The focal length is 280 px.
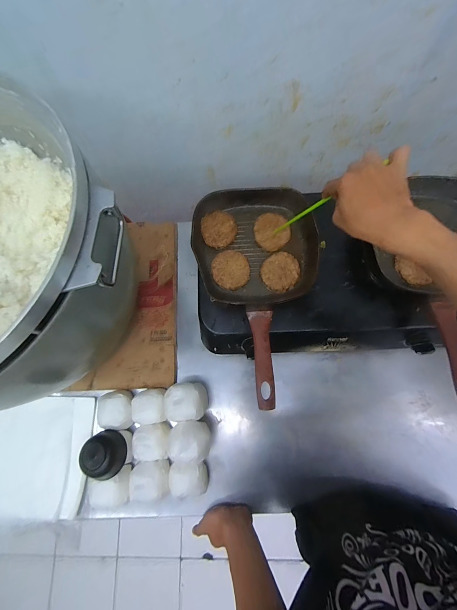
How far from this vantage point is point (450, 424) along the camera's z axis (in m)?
0.60

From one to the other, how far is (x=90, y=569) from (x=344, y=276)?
1718mm

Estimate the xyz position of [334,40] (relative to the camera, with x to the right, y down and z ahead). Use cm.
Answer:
(20.6, -51.4, 53.6)

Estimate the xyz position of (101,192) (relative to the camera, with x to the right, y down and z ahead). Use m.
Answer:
(-0.162, -0.144, 0.351)

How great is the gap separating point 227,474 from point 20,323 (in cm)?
52.3

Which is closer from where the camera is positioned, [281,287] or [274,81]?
[281,287]

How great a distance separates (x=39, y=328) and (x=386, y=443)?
0.68 meters

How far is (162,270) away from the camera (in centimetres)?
71.4

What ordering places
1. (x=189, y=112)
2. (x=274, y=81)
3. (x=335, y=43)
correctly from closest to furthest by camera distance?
1. (x=335, y=43)
2. (x=274, y=81)
3. (x=189, y=112)

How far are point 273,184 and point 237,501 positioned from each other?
34.68 inches

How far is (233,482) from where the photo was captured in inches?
23.77

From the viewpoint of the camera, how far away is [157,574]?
4.178ft

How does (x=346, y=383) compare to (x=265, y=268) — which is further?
(x=346, y=383)

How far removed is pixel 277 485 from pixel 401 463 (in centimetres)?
26.4

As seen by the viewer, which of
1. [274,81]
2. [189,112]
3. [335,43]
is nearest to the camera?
[335,43]

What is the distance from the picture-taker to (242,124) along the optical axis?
2.337ft

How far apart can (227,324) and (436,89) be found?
667 millimetres

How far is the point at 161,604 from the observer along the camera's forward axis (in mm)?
1248

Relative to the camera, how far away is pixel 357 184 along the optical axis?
0.35 metres

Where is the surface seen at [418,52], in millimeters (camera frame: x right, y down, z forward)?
(374, -496, 544)

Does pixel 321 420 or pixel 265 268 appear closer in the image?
pixel 265 268

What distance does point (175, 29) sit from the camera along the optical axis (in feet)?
1.67

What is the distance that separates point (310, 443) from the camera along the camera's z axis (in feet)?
2.02
